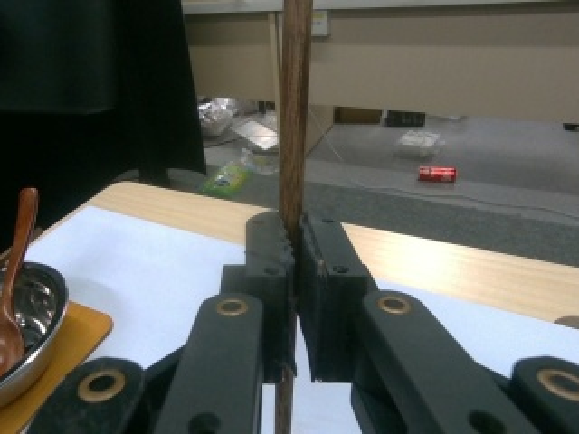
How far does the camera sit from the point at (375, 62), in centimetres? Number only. 143.5
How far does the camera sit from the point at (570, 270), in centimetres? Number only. 36.3
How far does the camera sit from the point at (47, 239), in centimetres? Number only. 41.2
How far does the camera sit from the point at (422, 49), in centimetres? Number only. 135.2
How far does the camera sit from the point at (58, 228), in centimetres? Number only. 42.7
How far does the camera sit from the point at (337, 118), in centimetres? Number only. 226.0
